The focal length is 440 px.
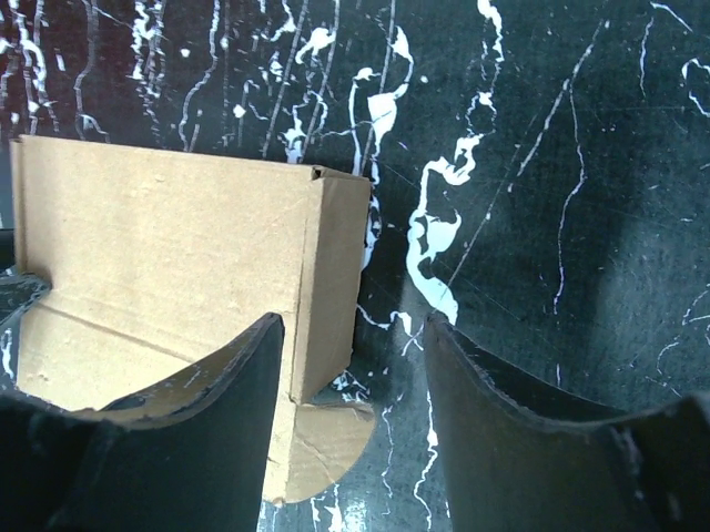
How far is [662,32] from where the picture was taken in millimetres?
156

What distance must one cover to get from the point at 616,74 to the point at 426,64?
0.244ft

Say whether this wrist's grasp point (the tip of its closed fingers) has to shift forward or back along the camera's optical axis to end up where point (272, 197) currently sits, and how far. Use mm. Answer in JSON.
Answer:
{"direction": "forward", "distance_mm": 18}

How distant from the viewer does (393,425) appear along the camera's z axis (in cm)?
21.7

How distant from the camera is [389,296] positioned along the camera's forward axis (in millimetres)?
209

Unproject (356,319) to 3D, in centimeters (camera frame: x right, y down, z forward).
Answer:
(-0.1, 2.4, 21.7)

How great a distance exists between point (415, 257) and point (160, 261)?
11.5 cm

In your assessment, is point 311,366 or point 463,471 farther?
point 311,366

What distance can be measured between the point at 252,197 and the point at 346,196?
38mm

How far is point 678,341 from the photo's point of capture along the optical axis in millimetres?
166

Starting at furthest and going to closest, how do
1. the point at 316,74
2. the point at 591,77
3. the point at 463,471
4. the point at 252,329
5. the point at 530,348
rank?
the point at 316,74
the point at 530,348
the point at 591,77
the point at 252,329
the point at 463,471

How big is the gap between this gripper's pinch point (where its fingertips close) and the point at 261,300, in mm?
46

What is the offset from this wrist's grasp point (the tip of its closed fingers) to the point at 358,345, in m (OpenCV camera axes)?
(0.001, 0.018, 0.069)

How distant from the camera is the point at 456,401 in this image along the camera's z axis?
103 millimetres

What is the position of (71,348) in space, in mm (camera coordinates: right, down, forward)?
(-150, 41, 224)

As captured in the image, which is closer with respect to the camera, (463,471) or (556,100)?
(463,471)

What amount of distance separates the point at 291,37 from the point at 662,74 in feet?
0.525

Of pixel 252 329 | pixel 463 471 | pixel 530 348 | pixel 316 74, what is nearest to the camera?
pixel 463 471

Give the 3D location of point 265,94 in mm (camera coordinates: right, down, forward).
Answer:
(-48, -90, 220)

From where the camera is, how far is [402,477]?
21.9 cm

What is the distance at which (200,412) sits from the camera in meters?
0.072

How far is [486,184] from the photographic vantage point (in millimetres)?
185

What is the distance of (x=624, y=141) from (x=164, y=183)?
7.36 inches

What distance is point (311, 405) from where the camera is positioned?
0.590 feet

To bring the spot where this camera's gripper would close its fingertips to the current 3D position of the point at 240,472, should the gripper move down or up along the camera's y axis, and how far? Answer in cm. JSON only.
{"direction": "down", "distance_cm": 2.5}

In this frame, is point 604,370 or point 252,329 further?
point 604,370

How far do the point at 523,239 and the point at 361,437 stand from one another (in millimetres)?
117
